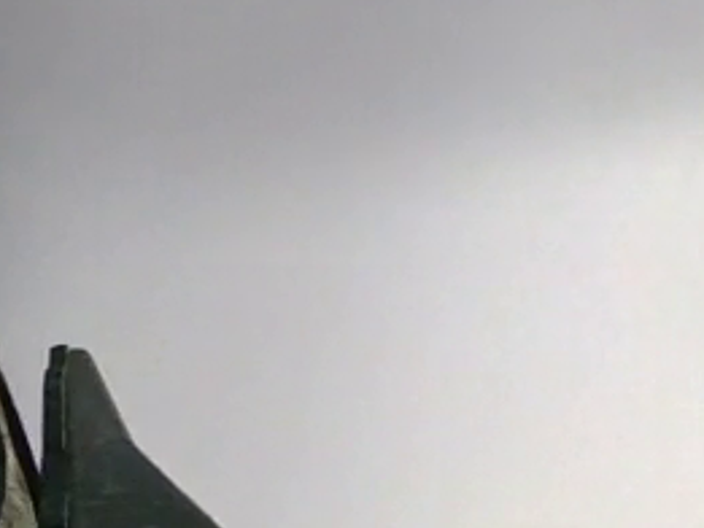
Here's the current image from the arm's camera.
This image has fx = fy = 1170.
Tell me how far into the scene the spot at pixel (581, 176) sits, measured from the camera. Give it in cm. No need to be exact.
Measured from the camera, the spot at pixel (581, 176) is 83 cm away.
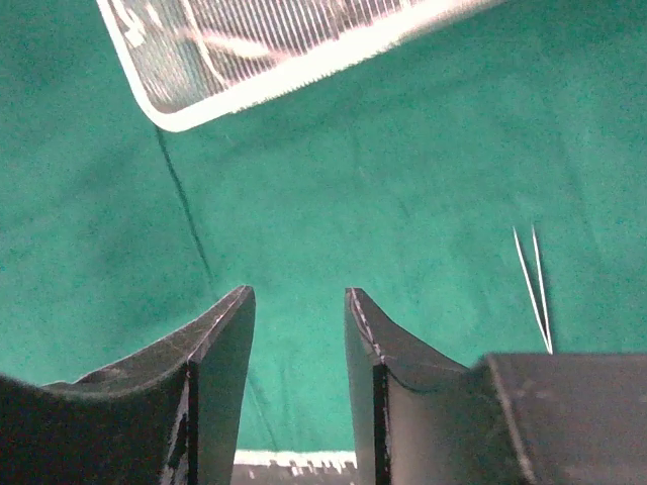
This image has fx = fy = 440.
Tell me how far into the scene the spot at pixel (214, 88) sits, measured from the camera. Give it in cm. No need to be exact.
Measured from the camera, the spot at pixel (214, 88) is 34 cm away.
